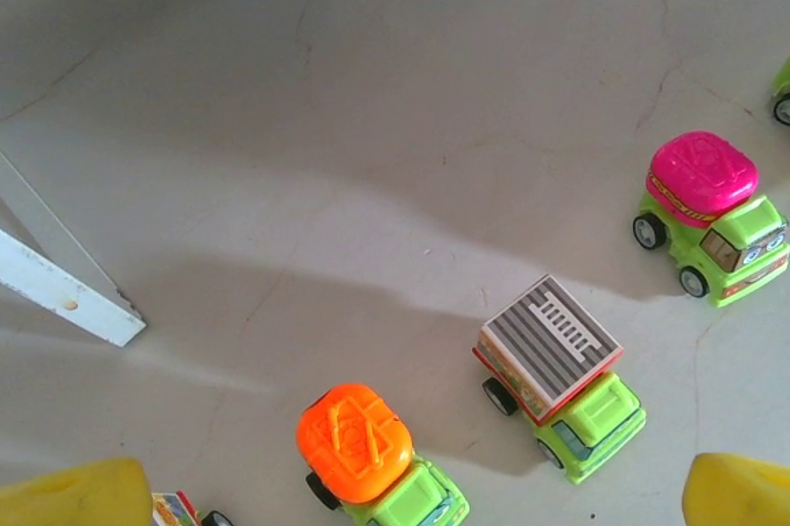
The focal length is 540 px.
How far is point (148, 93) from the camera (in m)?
0.245
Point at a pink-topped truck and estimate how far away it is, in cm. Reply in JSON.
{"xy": [725, 230], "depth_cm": 16.0}
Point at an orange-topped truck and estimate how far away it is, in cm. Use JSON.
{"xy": [403, 503], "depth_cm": 13.5}
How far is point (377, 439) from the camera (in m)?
0.136
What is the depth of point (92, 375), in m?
0.189
